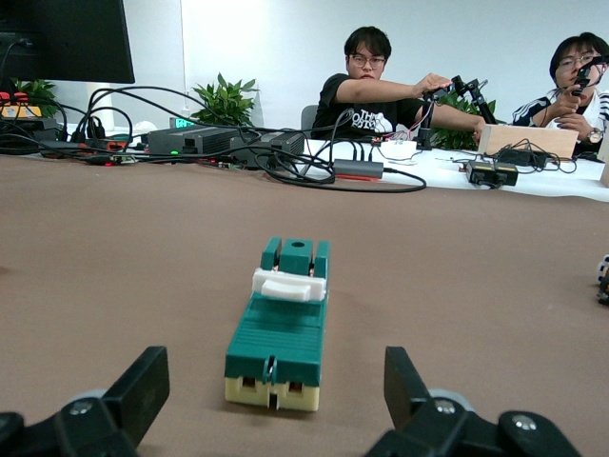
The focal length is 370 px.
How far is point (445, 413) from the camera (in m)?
0.103
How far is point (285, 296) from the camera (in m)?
0.181
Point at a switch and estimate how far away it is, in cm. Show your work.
Position in the image: (282, 328)
Opposite edges: (239, 320), (325, 327)
Size in the image = sqrt((325 - 239)^2 + (327 - 320)^2) = 86 px
Physical size: about 4.3 cm
Distance from the camera = focal length * physical size / size in the image = 370 * 4.3 / 86 = 18.5 cm
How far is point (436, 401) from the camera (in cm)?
11.0
